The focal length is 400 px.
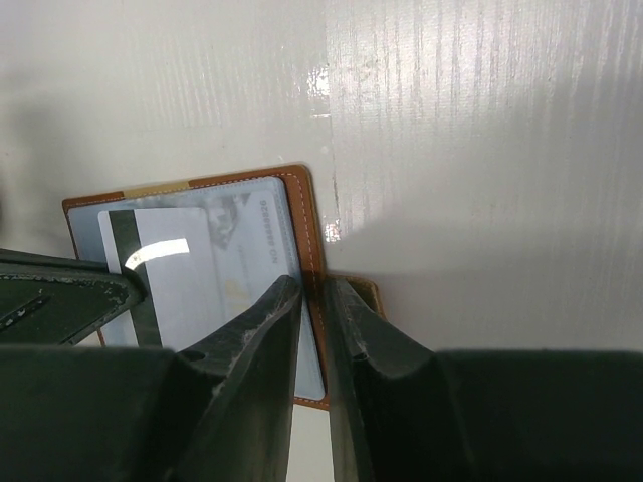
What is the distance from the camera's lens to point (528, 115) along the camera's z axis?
0.107 metres

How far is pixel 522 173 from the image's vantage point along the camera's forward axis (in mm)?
112

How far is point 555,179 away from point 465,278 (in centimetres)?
4.0

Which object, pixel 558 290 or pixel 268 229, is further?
pixel 268 229

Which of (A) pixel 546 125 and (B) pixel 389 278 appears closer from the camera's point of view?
(A) pixel 546 125

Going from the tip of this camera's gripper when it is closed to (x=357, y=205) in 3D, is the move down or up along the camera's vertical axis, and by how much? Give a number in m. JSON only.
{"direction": "up", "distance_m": 0.028}

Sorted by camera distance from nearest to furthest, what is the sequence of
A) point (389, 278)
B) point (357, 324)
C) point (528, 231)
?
point (357, 324) < point (528, 231) < point (389, 278)

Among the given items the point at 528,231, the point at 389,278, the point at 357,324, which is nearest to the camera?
the point at 357,324

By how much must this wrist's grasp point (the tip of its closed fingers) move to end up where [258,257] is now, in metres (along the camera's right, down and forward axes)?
(-0.024, -0.009, 0.002)

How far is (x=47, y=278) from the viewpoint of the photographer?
0.521ft

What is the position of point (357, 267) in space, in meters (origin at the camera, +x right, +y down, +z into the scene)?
(0.011, 0.013, 0.142)

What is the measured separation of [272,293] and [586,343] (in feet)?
0.316

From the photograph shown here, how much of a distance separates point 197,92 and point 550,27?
0.393 ft

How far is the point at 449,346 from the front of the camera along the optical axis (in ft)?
0.447

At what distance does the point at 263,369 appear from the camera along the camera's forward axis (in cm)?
6.6

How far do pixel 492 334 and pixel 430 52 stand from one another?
91mm

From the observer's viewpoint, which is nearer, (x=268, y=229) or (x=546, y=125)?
(x=546, y=125)

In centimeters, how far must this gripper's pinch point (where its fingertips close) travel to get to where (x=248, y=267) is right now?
3.0

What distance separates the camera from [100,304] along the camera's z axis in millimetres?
169

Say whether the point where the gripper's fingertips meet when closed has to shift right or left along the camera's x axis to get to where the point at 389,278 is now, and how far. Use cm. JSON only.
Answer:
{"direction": "right", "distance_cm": 2.4}

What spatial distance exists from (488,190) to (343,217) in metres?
0.049

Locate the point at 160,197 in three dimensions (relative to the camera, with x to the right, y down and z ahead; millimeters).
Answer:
(-74, -16, 168)

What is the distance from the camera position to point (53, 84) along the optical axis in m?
0.185

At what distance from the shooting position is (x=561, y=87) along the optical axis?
10.2cm

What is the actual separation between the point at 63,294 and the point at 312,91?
135mm

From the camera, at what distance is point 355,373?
2.38 inches

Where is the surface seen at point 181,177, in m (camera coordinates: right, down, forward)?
(-0.063, -0.024, 0.166)
